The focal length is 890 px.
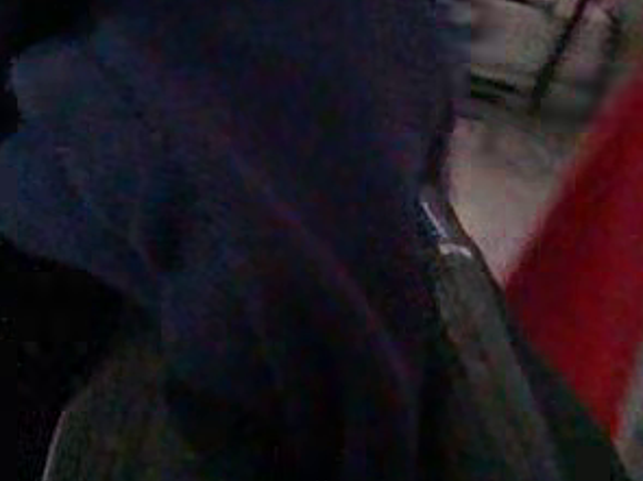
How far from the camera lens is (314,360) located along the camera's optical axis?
0.194 feet

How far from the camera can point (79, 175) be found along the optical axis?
63 millimetres

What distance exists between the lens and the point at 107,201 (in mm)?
62

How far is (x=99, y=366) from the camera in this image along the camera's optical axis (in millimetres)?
63

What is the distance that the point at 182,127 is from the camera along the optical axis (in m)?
0.061

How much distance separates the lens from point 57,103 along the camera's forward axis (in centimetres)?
6.6

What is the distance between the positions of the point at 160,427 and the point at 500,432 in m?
0.023

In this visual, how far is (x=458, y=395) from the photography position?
6.3 cm

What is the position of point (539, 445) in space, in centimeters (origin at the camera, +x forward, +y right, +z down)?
(6.2, 1.4, 1.3)

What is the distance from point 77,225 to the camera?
64 millimetres

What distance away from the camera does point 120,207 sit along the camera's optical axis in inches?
2.41

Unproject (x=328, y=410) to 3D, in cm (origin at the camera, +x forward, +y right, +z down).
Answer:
(6.0, 0.0, 1.1)

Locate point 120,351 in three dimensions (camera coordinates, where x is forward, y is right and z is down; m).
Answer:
(0.061, -0.014, 0.008)
